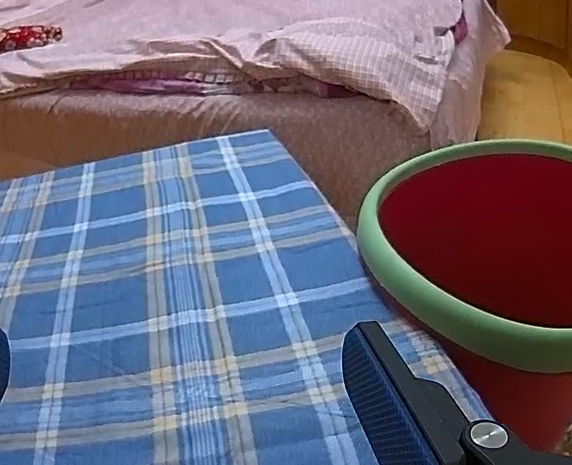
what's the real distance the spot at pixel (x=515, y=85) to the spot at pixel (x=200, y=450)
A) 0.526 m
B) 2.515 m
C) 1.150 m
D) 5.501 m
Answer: B
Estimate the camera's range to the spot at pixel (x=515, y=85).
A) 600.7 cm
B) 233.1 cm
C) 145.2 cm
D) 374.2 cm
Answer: B
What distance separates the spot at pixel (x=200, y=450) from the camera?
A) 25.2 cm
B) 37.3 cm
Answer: A
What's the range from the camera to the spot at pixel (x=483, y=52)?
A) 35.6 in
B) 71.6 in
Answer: B
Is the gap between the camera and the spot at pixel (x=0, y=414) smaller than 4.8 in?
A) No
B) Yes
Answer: A
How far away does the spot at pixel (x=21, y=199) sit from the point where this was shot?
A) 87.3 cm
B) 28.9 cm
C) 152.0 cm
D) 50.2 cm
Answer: D
